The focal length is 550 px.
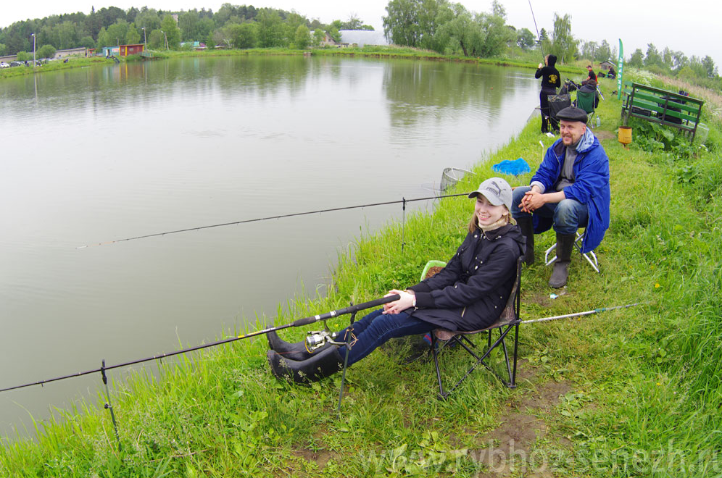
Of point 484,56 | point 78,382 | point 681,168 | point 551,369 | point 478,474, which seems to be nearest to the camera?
point 478,474

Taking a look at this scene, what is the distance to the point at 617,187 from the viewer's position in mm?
6787

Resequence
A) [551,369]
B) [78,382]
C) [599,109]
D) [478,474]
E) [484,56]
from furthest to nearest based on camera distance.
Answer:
1. [484,56]
2. [599,109]
3. [78,382]
4. [551,369]
5. [478,474]

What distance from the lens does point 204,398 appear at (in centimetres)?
339

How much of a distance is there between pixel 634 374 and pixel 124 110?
20.9 metres

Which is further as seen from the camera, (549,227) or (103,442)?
(549,227)

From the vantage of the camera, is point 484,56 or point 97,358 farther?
point 484,56

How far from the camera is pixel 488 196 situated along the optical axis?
3.30 metres

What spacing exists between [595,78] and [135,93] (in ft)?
69.4

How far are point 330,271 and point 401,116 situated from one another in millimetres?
13022

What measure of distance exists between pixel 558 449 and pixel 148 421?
226 centimetres

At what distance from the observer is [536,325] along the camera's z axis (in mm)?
3987

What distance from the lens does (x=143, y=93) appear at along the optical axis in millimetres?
26239

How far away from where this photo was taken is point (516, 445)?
9.48ft

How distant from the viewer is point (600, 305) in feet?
13.6

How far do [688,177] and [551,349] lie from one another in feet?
14.9

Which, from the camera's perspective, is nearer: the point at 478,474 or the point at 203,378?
the point at 478,474

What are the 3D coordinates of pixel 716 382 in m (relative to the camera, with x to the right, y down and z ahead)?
(1.93, 0.78, 3.00)

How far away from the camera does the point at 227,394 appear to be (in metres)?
3.40

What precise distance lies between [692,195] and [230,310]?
5.48 meters

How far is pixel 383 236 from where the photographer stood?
6595mm

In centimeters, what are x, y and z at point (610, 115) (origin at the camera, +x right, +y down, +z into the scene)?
(596, -296, 1311)

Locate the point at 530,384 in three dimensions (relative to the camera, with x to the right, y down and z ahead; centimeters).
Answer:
(104, 89, 337)
